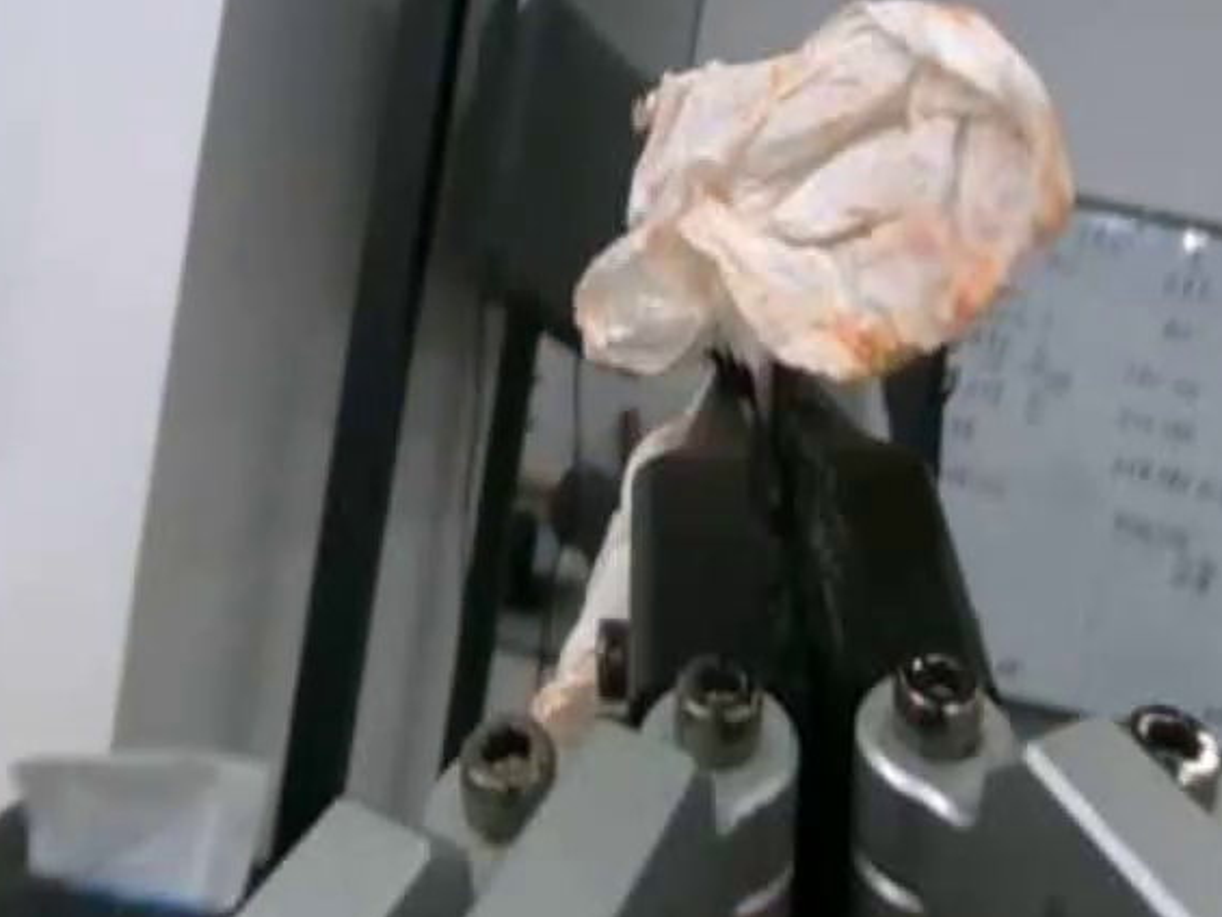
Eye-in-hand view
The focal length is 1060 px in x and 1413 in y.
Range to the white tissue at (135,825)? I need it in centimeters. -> I'd estimate 58.9 centimeters.
